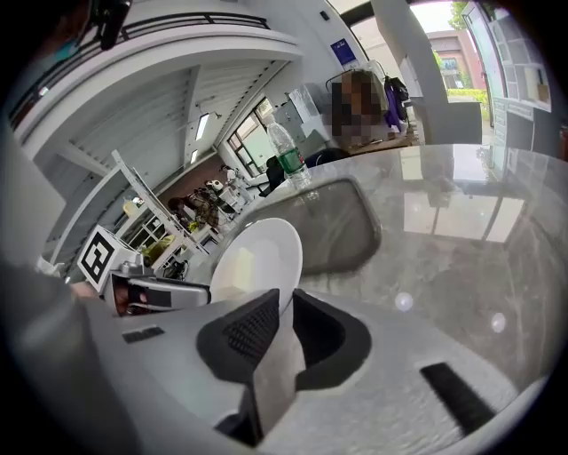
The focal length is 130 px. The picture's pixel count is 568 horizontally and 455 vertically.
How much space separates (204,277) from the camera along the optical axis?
1.003 ft

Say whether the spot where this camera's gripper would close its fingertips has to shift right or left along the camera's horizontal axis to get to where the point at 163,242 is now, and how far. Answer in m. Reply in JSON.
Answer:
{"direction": "left", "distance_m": 1.216}

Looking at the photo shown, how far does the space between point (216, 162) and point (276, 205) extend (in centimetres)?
613.8

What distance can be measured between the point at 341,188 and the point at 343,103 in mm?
2584

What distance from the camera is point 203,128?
2590 millimetres

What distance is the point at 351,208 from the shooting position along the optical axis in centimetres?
22.6

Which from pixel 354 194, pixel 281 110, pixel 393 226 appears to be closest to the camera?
pixel 393 226

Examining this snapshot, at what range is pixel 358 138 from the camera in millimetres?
2073

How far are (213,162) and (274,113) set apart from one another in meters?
3.764

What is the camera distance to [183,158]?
3.873 m

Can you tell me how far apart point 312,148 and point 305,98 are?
3.411 ft

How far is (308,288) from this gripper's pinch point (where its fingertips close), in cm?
7.0

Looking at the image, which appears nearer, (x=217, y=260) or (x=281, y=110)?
(x=217, y=260)

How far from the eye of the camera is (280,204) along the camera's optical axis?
0.396 m

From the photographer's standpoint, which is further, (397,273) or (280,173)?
(280,173)

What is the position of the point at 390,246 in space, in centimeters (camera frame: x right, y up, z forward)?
(13.0, -3.0, 13.9)

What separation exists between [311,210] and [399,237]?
0.179 metres

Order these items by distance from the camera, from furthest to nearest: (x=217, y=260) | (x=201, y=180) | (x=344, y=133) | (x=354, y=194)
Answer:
(x=201, y=180), (x=344, y=133), (x=217, y=260), (x=354, y=194)

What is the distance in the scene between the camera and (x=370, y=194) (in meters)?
0.228

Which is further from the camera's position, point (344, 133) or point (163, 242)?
point (344, 133)

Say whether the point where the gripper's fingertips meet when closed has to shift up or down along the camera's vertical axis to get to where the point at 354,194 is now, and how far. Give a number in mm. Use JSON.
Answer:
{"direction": "up", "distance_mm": 110}

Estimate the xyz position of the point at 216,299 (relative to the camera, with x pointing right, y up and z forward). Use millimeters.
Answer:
(-87, -97, 143)

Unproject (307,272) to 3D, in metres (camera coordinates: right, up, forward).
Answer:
(0.030, -0.069, 0.177)

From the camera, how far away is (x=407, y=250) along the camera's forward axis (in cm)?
12.2

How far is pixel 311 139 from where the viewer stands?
2.485 metres

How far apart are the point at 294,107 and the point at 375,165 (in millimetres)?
2989

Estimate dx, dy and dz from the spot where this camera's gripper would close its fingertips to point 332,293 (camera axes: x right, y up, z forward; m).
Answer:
(0.060, -0.028, 0.031)
